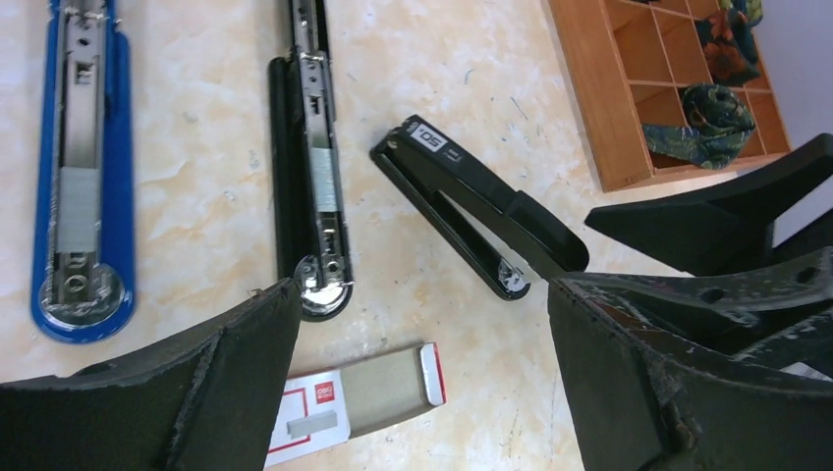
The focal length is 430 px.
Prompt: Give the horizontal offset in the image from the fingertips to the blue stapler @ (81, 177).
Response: 144 mm to the left

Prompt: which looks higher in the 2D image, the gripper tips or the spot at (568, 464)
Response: the gripper tips

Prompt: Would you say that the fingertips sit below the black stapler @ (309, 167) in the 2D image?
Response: yes

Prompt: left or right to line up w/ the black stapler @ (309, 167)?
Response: left

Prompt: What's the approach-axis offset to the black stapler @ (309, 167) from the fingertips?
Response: roughly 94 mm

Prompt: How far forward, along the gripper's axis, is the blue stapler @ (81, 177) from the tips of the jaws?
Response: roughly 51 mm

